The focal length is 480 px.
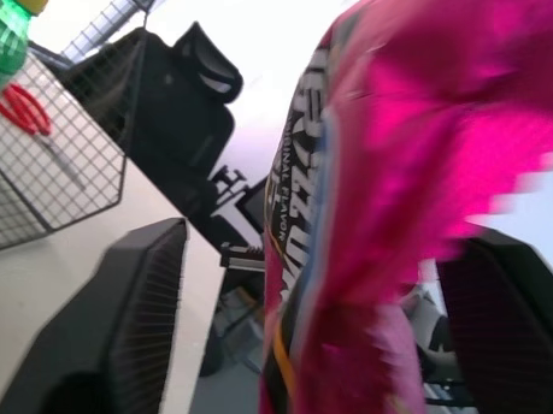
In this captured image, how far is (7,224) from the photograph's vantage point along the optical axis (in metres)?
0.394

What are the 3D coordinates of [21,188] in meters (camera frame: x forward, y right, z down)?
(0.447, -0.246, -0.018)

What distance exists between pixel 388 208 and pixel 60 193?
19.82 inches

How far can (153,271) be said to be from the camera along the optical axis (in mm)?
78

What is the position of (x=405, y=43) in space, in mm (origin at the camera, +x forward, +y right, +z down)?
(66, 18, -23)

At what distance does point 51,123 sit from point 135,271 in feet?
2.021

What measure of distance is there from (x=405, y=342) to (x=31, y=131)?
0.572 meters

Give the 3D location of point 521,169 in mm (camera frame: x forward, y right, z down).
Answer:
(65, 33, -5)

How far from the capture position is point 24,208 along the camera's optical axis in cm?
43.0

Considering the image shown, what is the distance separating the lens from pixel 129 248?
8.0cm

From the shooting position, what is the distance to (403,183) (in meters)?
0.066

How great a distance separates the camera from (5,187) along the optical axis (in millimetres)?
429

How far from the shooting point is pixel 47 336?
0.065m

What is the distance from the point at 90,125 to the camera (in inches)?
28.55

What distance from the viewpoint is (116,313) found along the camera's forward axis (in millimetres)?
66
